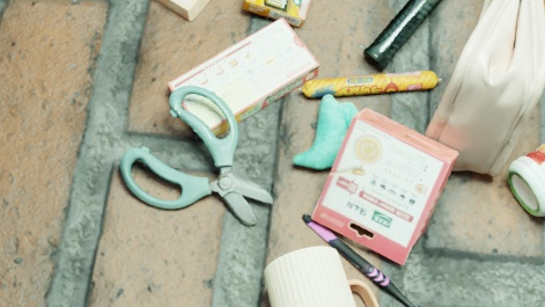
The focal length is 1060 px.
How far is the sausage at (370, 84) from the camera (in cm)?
121.0
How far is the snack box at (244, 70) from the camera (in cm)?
120.2
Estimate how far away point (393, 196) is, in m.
1.097
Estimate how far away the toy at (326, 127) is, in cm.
117.5
